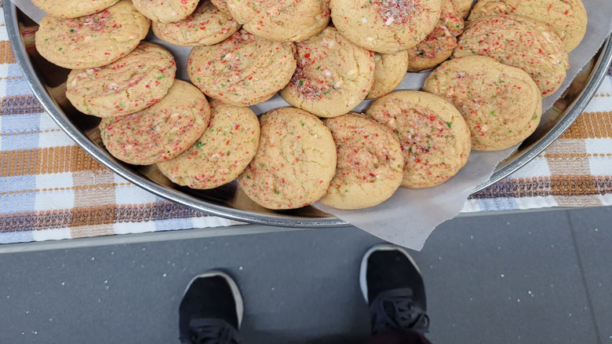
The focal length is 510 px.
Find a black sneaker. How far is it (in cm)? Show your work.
Position in the image: (393, 290)
Endpoints: (377, 245), (407, 329)
Apparent size = √((407 − 377)² + (329 − 245)²) = 89 px
True size ≈ 15.0 cm
Depth = focal length × true size / apparent size = 510 × 15.0 / 89 = 86.0 cm
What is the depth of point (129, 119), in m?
0.596
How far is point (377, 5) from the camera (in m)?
0.570
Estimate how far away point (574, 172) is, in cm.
75.9
